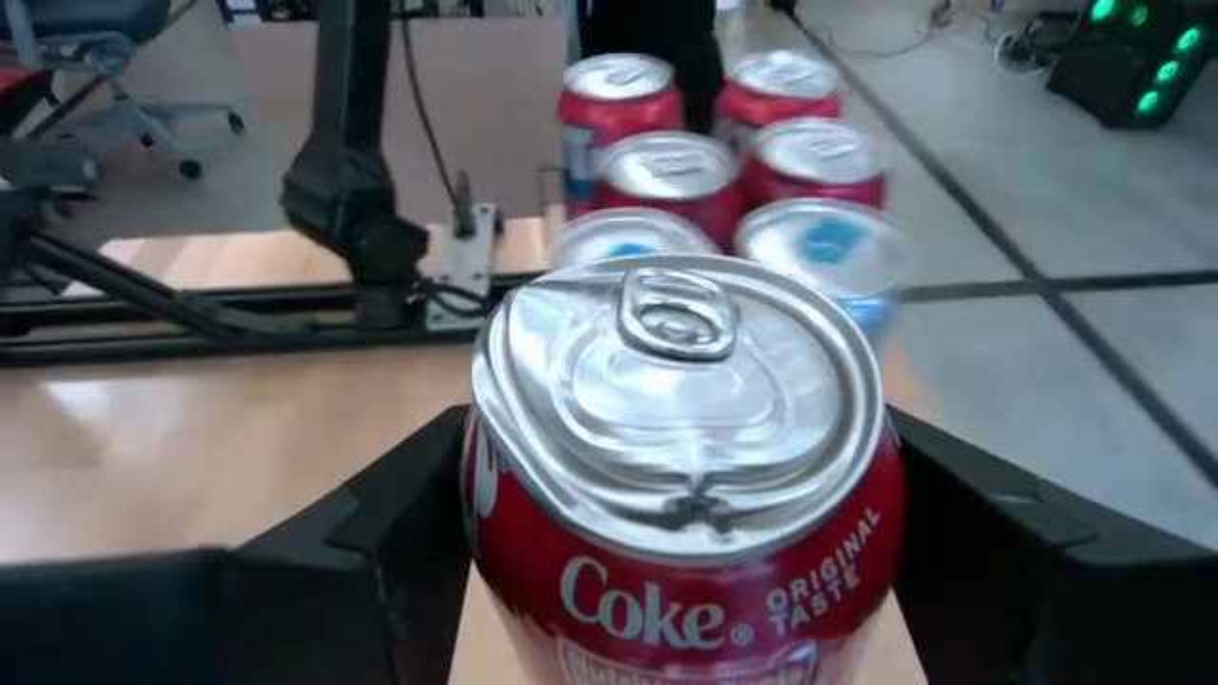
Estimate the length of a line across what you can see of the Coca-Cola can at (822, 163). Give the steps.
Real size ≈ 5.7 cm
Edges: (747, 162), (884, 164)
Size in pixels = √((884 − 747)² + (164 − 162)²) = 137 px
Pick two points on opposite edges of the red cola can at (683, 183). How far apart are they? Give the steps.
Real size ≈ 6.2 cm
Edges: (602, 157), (745, 203)
Size in pixels = √((745 − 602)² + (203 − 157)²) = 150 px
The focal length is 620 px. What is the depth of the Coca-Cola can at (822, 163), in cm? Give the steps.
Depth = focal length × real size ÷ size in pixels = 620 × 5.7 ÷ 137 = 25.8 cm
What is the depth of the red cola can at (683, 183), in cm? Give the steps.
Depth = focal length × real size ÷ size in pixels = 620 × 6.2 ÷ 150 = 25.6 cm
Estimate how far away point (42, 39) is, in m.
2.000
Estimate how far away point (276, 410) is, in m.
0.508
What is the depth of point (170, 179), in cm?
229.1
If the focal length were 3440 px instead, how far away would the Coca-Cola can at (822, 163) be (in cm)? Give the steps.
Depth = focal length × real size ÷ size in pixels = 3440 × 5.7 ÷ 137 = 143.1 cm
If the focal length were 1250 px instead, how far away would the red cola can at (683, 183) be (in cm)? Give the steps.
Depth = focal length × real size ÷ size in pixels = 1250 × 6.2 ÷ 150 = 51.7 cm
